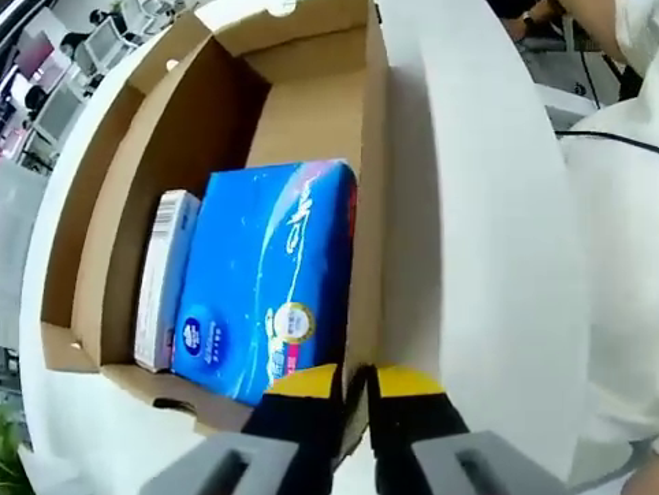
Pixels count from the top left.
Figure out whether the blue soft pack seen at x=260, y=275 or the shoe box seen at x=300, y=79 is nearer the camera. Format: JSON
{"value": "blue soft pack"}
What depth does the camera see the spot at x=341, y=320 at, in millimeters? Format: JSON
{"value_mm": 145}
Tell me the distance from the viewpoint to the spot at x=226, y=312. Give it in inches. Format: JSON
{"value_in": 5.6}
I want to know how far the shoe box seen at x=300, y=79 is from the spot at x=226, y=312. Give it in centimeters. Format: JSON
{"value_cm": 24.0}
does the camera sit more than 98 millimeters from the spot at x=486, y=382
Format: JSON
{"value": true}
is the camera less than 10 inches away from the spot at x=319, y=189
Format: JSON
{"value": true}
